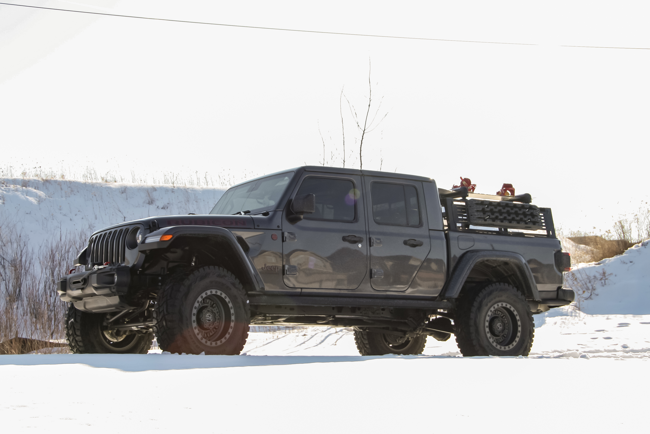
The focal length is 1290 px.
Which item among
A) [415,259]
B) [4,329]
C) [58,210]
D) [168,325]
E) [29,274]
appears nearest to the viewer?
[168,325]

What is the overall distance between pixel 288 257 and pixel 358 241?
3.42ft

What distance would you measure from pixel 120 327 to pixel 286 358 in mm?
2545

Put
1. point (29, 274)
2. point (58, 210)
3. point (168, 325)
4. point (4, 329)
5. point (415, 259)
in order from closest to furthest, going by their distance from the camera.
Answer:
point (168, 325)
point (415, 259)
point (4, 329)
point (29, 274)
point (58, 210)

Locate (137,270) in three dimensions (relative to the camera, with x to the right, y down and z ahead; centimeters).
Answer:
(-164, 46, 1127)

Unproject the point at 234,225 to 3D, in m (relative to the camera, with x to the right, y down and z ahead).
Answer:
(-0.82, 0.08, 11.67)

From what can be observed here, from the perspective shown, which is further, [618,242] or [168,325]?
[618,242]

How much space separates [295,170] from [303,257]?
42.2 inches

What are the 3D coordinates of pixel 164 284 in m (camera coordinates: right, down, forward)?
(-1.34, 0.56, 10.84)

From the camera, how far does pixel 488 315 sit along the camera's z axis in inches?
563

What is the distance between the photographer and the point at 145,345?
13937mm

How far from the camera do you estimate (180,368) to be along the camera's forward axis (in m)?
8.43

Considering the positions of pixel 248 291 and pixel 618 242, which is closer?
pixel 248 291

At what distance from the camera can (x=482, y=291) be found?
14297mm

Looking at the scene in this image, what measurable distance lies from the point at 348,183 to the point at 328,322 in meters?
1.47

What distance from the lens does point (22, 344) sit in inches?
718

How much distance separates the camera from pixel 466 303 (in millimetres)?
14312

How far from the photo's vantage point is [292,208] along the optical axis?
1209cm

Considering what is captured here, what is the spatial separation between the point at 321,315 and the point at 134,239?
7.43 feet

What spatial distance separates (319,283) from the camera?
491 inches

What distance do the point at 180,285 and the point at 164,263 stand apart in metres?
0.96

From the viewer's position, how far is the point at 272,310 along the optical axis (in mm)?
12406
